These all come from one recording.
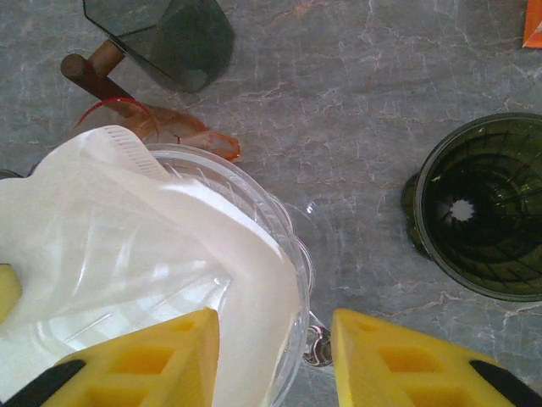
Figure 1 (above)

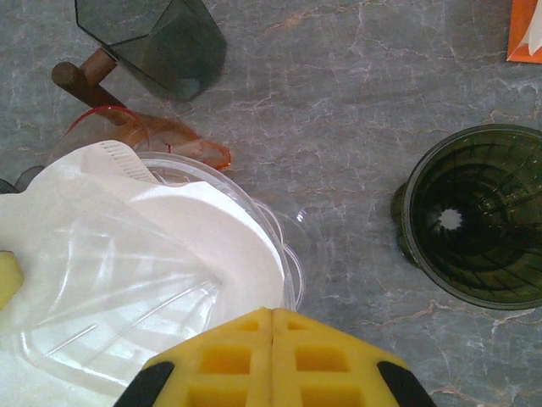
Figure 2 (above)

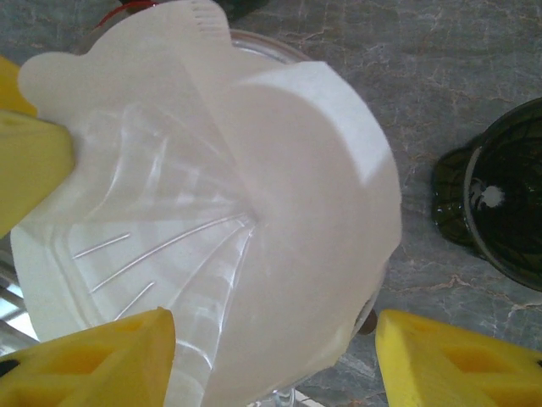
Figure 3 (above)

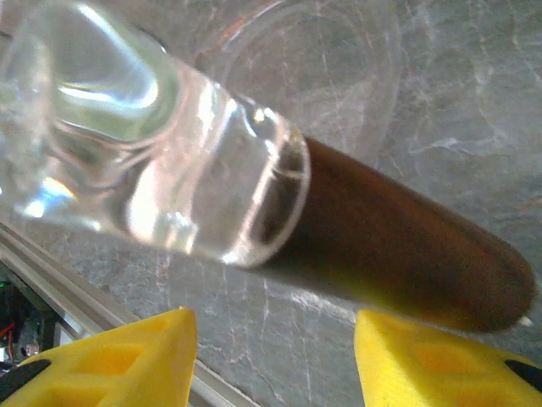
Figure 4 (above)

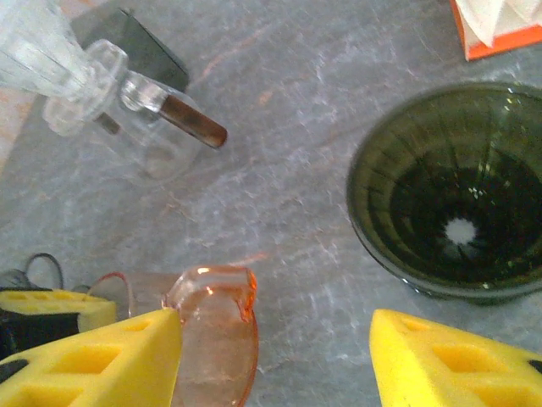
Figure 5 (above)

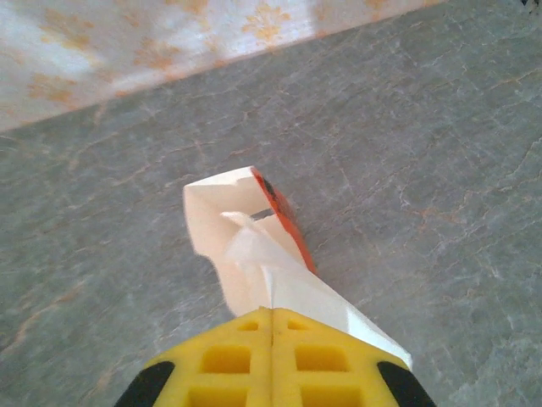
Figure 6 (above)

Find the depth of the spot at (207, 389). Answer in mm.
57

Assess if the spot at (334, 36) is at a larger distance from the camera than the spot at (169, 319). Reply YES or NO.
YES

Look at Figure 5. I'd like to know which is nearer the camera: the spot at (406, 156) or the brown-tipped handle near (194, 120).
spot at (406, 156)

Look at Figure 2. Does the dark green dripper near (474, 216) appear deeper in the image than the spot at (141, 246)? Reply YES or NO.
YES

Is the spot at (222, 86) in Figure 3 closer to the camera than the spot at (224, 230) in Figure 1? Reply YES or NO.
YES

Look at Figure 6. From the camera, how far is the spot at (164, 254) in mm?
359

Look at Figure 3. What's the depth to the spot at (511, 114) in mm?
174

